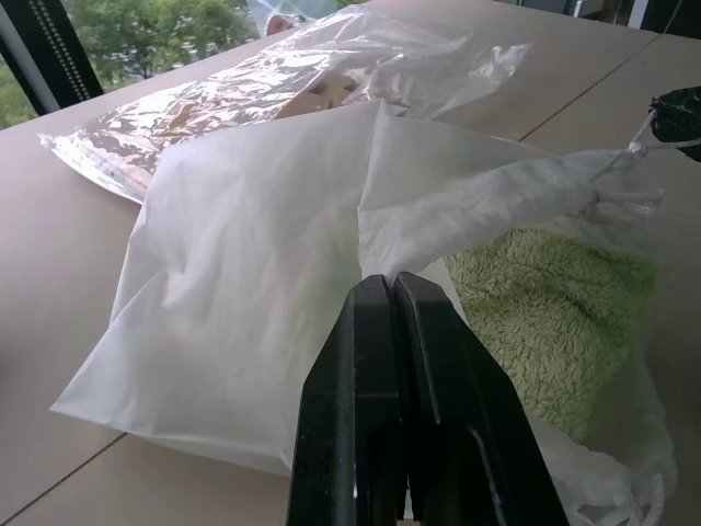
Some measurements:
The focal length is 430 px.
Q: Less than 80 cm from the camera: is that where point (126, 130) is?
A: yes
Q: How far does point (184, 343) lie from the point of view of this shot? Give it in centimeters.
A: The depth is 15.6 cm.
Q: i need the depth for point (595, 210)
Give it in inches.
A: It's 5.2 in away.
